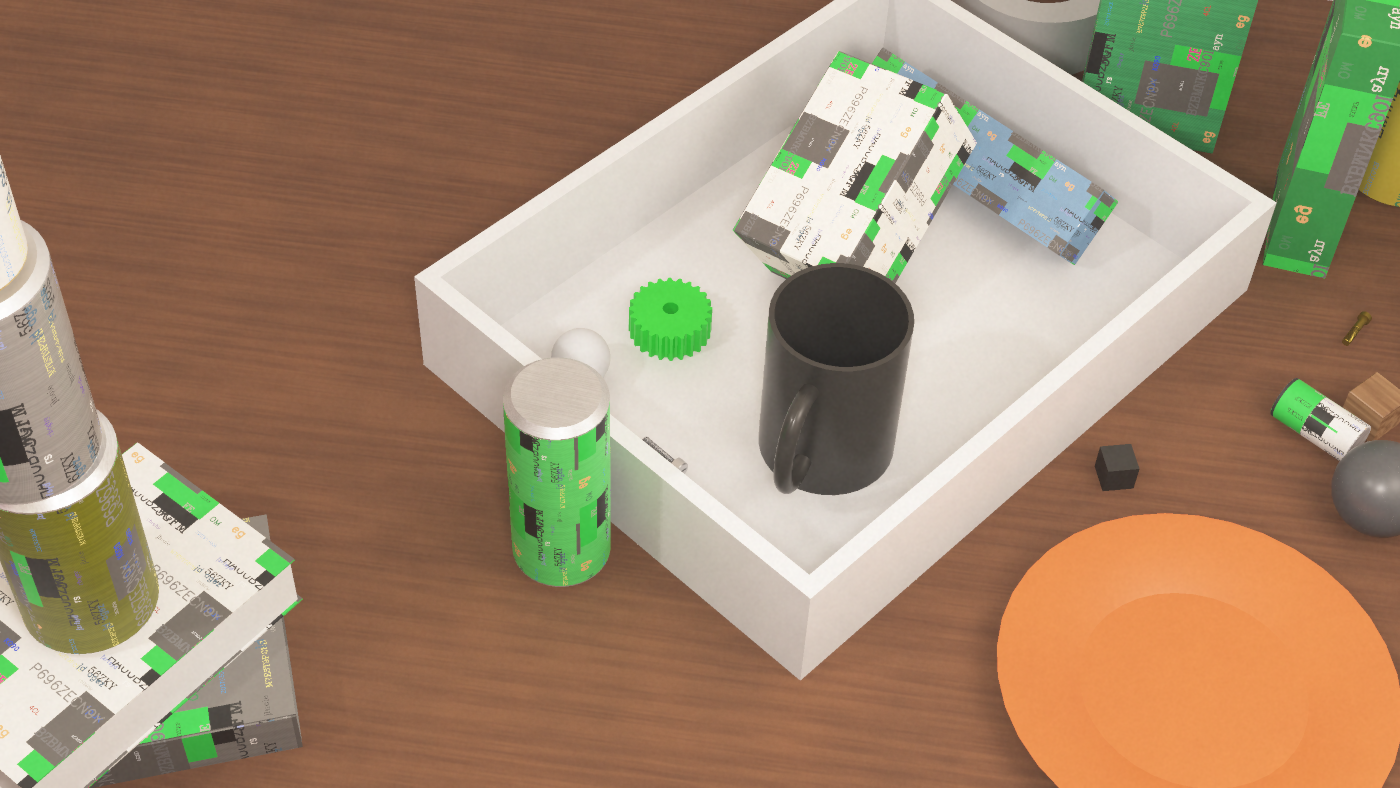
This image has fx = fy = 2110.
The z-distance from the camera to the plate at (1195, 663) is 110.6cm.
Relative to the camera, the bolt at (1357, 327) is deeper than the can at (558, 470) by 21.3cm.
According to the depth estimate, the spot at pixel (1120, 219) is 131.7cm from the camera.
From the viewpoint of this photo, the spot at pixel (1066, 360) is 114.5cm away.
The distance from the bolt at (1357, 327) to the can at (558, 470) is 51.6cm.
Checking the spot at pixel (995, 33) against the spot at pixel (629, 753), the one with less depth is the spot at pixel (629, 753).
